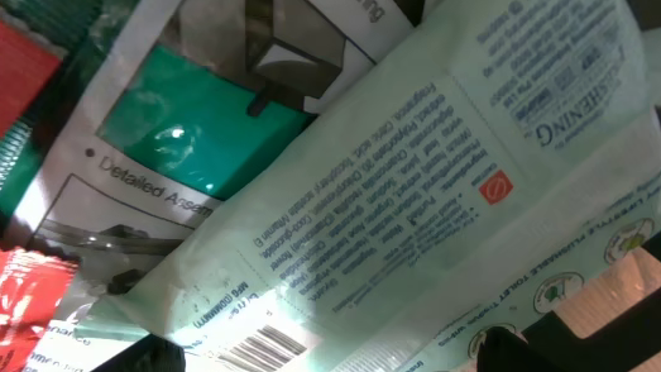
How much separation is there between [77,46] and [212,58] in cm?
2.0

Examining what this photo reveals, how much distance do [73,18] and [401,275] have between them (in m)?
0.069

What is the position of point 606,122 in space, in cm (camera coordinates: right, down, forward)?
(4.9, -1.1, 7.3)

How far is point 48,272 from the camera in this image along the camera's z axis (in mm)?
77

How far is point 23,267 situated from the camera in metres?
0.075

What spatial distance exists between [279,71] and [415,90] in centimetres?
2.2

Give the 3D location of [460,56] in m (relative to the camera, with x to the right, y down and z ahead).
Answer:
(0.020, -0.020, 0.065)

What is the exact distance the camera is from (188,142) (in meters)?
0.072

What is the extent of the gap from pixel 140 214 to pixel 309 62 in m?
0.042

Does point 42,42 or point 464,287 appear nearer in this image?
point 42,42

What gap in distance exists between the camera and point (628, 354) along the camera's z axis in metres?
0.090

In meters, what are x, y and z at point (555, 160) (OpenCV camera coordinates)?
(0.040, -0.005, 0.074)

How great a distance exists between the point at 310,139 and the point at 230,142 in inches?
0.56

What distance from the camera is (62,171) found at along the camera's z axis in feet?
0.230

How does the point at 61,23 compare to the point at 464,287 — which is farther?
the point at 464,287

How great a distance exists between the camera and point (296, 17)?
0.215ft

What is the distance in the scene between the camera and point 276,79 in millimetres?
69

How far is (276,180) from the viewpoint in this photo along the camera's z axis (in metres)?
0.073

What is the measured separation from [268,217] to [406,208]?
0.97 inches

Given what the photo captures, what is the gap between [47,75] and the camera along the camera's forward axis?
62 millimetres
